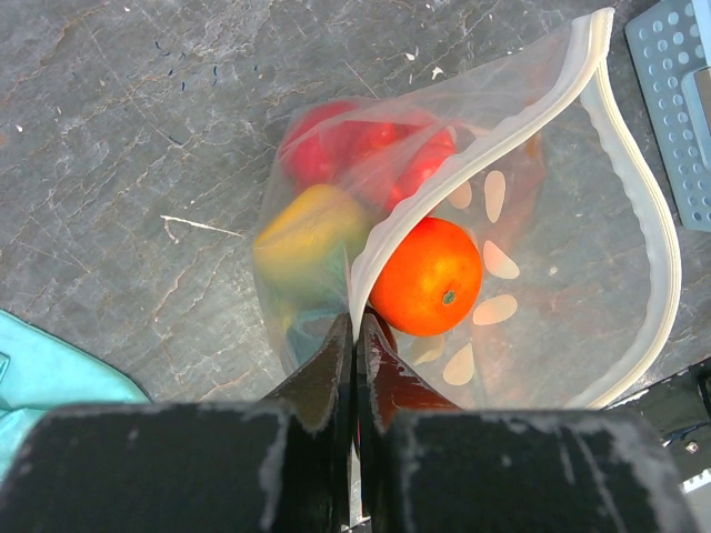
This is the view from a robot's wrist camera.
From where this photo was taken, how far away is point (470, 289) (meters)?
0.276 meters
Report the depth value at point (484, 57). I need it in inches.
14.1 inches
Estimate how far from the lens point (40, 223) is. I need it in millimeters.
340 millimeters
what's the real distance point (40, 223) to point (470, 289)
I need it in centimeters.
33.4 centimeters
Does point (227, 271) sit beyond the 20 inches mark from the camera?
no
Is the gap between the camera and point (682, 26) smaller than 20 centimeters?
no
